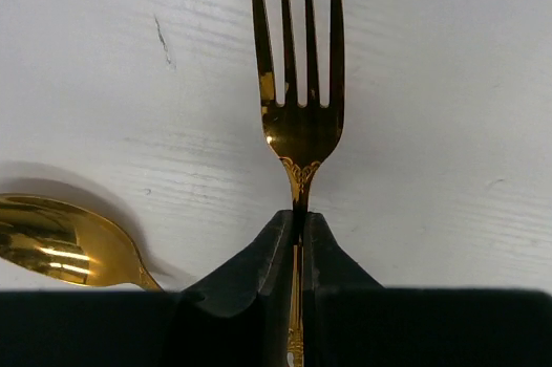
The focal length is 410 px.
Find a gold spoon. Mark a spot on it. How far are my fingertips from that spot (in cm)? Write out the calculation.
Where the fingertips would meet: pixel (300, 220), depth ≈ 14.9 cm
Gold spoon: pixel (58, 240), depth ≈ 15.8 cm
Forward = object depth - fingertip depth = 15.8 - 14.9 = 0.9 cm
Right of the fingertips ≈ -9.5 cm
Down from the fingertips ≈ 0.9 cm
Distance = √(forward² + right² + down²) = √(0.9² + (-9.5)² + 0.9²) = 9.6 cm
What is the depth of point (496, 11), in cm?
15.2
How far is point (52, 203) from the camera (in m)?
0.16
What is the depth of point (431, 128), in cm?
16.7
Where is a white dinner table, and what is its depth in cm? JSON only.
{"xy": [488, 72], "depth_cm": 16.0}
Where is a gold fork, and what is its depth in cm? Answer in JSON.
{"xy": [303, 129], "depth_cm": 13.5}
